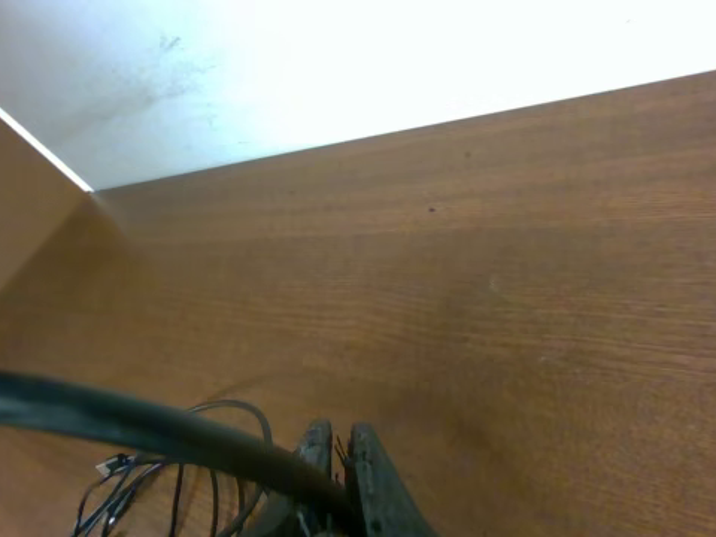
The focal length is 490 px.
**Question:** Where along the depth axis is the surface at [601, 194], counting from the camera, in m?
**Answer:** 0.328

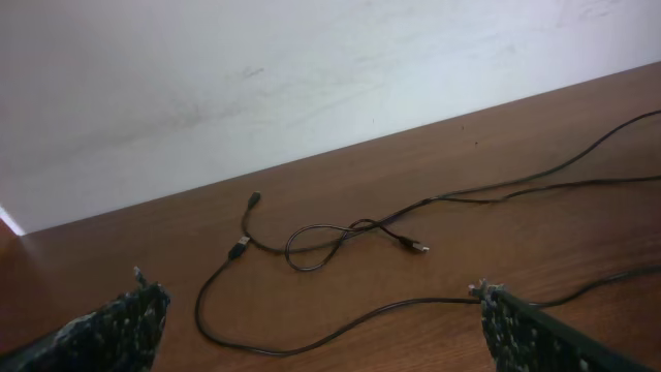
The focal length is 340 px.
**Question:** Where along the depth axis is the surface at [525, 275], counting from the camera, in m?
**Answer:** 0.294

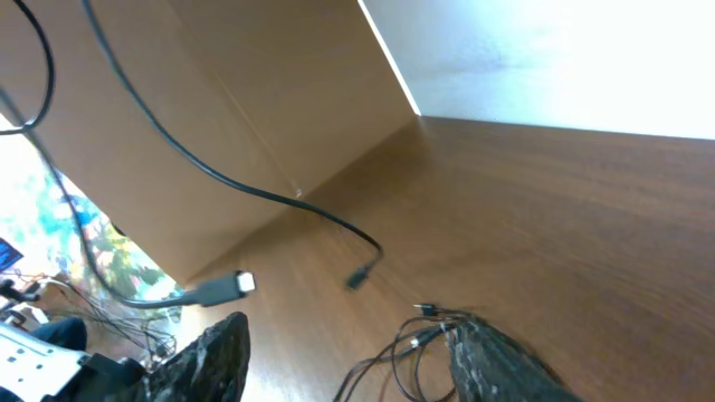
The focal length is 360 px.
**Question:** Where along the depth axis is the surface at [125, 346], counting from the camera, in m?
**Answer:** 2.173

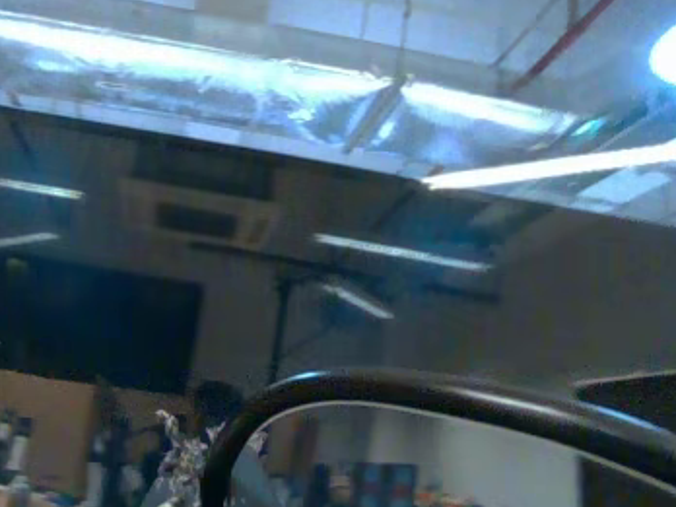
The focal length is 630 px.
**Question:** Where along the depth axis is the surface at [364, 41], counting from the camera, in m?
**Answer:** 0.794

